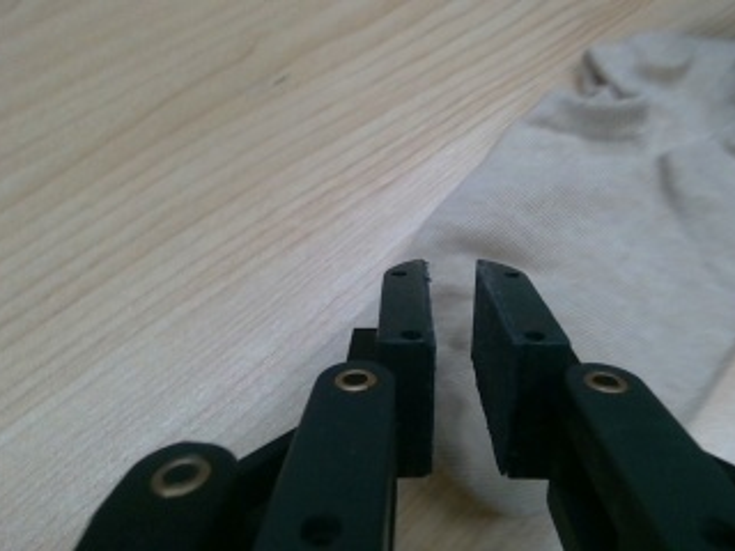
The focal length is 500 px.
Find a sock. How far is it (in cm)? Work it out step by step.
Pixel: (637, 196)
Endpoints: (489, 154), (723, 365)
Size in pixels = sqrt((723 - 489)^2 + (365 - 154)^2) = 315 px
True size: about 8.8 cm
Depth = focal length * true size / size in pixels = 500 * 8.8 / 315 = 14.0 cm
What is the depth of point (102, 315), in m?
0.134
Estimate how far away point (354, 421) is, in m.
0.062
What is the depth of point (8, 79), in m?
0.177
